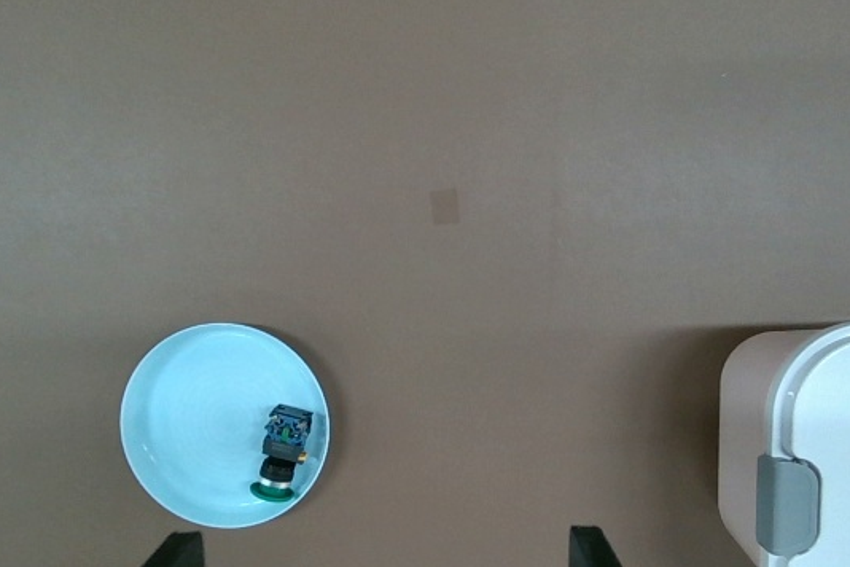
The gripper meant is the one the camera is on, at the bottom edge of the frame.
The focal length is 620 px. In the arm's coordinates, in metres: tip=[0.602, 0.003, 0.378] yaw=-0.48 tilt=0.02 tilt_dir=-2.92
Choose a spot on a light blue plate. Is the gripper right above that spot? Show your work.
Light blue plate: at (179, 427)
Spot straight below the gripper: (426, 332)
Offset right in the image ≈ -0.225 m
Offset up in the image ≈ -0.081 m
Image right, in the arm's axes = (cos(yaw), sin(yaw)) = (cos(-0.48), sin(-0.48)) = (0.887, -0.462)
Image up, in the arm's axes = (-sin(yaw), cos(yaw)) = (0.462, 0.887)
Move = offset right × image right + offset up × image up = -0.225 × (0.887, -0.462) + (-0.081) × (0.462, 0.887) = (-0.237, 0.032) m
New position = tip + move = (0.602, 0.003) + (-0.237, 0.032) = (0.365, 0.035) m
Length of the move = √((-0.237)² + 0.032²) = 0.239 m
Lined up (within 0.02 m)? 0.239 ≥ 0.02, so no
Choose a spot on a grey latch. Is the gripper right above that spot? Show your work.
Grey latch: at (787, 505)
Spot straight below the gripper: (426, 332)
Offset right in the image ≈ 0.236 m
Offset up in the image ≈ -0.097 m
Image right, in the arm's axes = (cos(yaw), sin(yaw)) = (cos(-0.48), sin(-0.48)) = (0.887, -0.462)
Image up, in the arm's axes = (-sin(yaw), cos(yaw)) = (0.462, 0.887)
Move = offset right × image right + offset up × image up = 0.236 × (0.887, -0.462) + (-0.097) × (0.462, 0.887) = (0.165, -0.195) m
New position = tip + move = (0.602, 0.003) + (0.165, -0.195) = (0.767, -0.192) m
Length of the move = √(0.165² + (-0.195)²) = 0.255 m
Lined up (within 0.02 m)? 0.255 ≥ 0.02, so no
